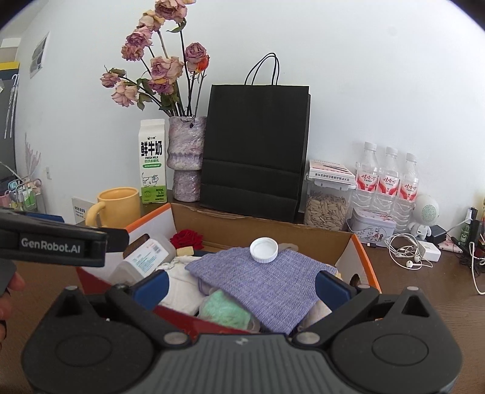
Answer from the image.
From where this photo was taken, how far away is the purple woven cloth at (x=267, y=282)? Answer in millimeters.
208 millimeters.
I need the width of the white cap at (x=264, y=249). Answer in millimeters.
31 millimeters.
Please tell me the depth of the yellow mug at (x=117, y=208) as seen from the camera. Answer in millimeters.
393 millimeters.
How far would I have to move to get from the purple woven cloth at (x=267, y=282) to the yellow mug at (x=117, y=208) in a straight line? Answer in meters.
0.337 meters.
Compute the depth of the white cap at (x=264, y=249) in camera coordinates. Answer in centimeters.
24.1 centimeters.
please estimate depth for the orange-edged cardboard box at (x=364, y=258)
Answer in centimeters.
26.1 centimeters.
